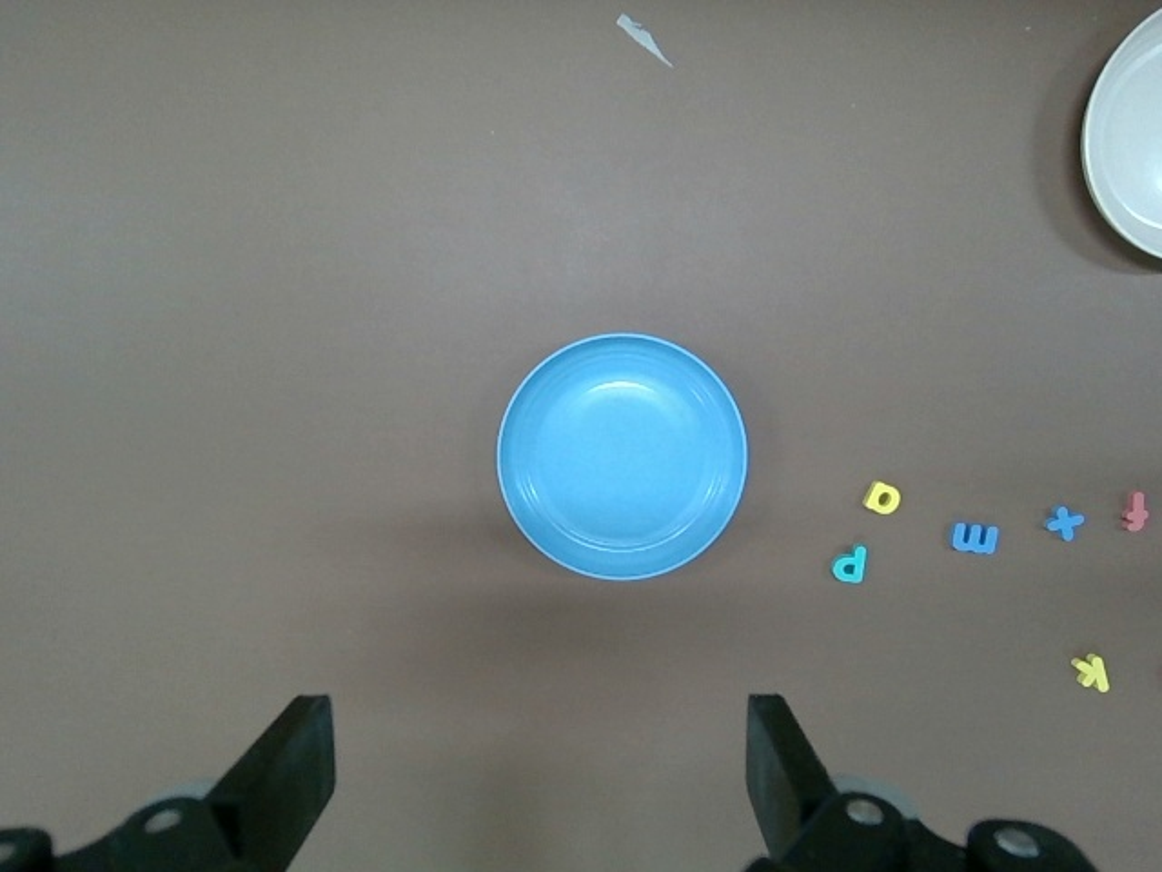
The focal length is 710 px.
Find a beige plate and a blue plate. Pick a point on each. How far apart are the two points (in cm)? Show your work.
Beige plate: at (1130, 129), depth ~ 53.4 cm
Blue plate: at (621, 456), depth ~ 57.3 cm
Offset across the image ~ 46.1 cm
Depth offset = 57.3 - 53.4 = 3.9 cm
Distance = sqrt(offset across the image**2 + depth offset**2) = sqrt(46.1**2 + 3.9**2) = 46.3 cm
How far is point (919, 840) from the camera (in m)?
0.10
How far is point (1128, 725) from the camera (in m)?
0.61
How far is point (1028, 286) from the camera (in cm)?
56.0
